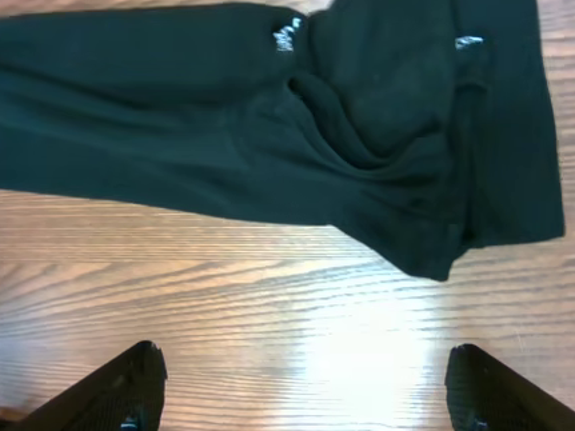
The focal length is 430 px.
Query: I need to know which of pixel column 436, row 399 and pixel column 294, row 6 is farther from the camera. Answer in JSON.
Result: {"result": "pixel column 436, row 399"}
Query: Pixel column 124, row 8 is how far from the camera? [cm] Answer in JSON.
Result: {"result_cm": 36.7}
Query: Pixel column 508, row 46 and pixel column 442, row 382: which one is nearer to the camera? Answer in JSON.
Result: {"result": "pixel column 508, row 46"}
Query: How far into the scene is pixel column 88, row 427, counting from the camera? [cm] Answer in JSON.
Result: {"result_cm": 6.6}
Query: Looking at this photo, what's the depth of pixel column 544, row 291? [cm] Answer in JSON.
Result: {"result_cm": 33.5}
